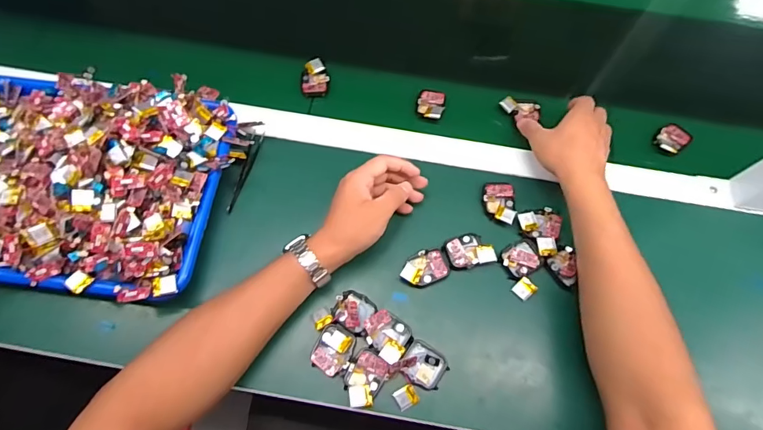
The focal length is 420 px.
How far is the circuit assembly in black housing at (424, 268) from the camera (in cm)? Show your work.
Edges: (400, 277), (445, 257)
Actual size ≈ 5.6 cm
Size in the image = √((445 − 400)² + (277 − 257)²) = 49 px
Depth = focal length × actual size / size in the image = 420 × 5.6 / 49 = 48.0 cm
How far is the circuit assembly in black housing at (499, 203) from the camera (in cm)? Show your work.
Edges: (502, 182), (502, 222)
Actual size ≈ 4.9 cm
Size in the image = 222 − 182 = 40 px
Depth = focal length × actual size / size in the image = 420 × 4.9 / 40 = 51.5 cm
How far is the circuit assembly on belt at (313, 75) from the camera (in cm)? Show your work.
Edges: (315, 57), (315, 97)
Actual size ≈ 5.4 cm
Size in the image = 97 − 57 = 40 px
Depth = focal length × actual size / size in the image = 420 × 5.4 / 40 = 56.7 cm
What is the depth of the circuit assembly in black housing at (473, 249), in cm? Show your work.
Edges: (447, 257), (493, 246)
Actual size ≈ 5.4 cm
Size in the image = √((493 − 447)² + (257 − 246)²) = 47 px
Depth = focal length × actual size / size in the image = 420 × 5.4 / 47 = 48.3 cm
